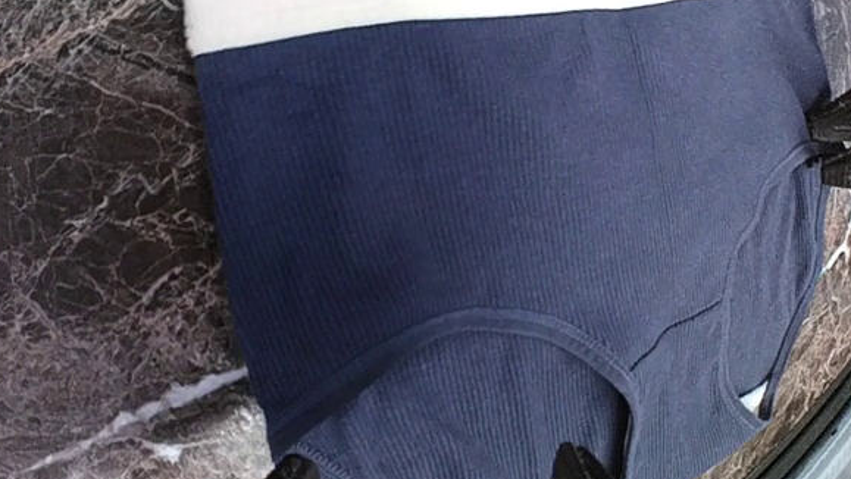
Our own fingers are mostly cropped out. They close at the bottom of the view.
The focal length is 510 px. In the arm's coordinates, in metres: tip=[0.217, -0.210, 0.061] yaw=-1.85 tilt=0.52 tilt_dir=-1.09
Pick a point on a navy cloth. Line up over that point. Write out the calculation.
Navy cloth: at (515, 237)
Going straight down, the gripper lands at: (373, 392)
Gap right in the picture ~ 0.044 m
Gap up in the picture ~ 0.042 m
Picture right, in the arm's axes = (cos(yaw), sin(yaw)) = (cos(-1.85), sin(-1.85)) = (-0.276, -0.961)
Picture up, in the arm's axes = (-sin(yaw), cos(yaw)) = (0.961, -0.276)
Move = gap right * picture right + gap up * picture up = 0.044 * (-0.276, -0.961) + 0.042 * (0.961, -0.276) = (0.028, -0.054) m
Target = tip + move = (0.217, -0.210) + (0.028, -0.054) = (0.245, -0.264) m
Length of the move = sqrt(0.028**2 + (-0.054)**2) = 0.061 m
Lined up already (within 0.02 m)? 0.061 >= 0.02, so no
